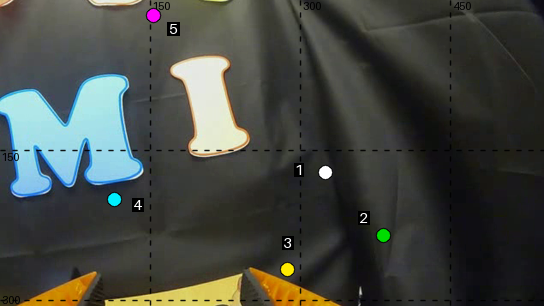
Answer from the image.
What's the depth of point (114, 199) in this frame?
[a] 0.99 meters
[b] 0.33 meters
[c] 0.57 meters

c

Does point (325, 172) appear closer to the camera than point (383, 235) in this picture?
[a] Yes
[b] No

b

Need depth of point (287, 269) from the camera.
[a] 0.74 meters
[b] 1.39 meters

a

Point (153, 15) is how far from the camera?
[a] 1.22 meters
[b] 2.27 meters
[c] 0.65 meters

c

